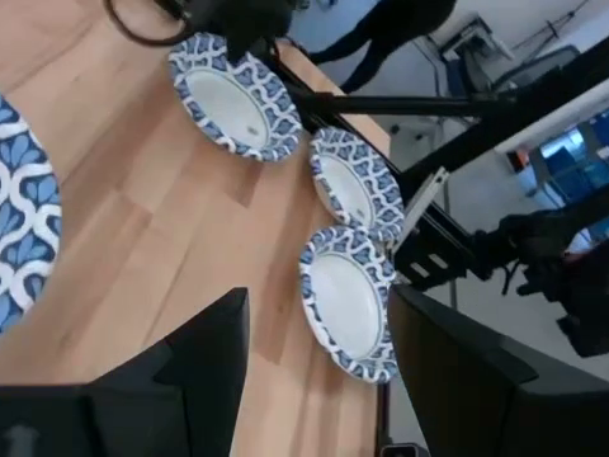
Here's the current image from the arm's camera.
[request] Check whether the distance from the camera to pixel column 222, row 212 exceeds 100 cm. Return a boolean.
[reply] false
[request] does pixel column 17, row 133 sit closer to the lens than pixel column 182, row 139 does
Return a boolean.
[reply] true
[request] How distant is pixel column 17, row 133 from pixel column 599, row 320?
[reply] around 72 cm
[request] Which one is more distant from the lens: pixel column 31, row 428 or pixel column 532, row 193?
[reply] pixel column 532, row 193
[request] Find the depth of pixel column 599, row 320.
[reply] around 61 cm
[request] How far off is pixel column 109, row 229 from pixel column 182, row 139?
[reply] around 15 cm
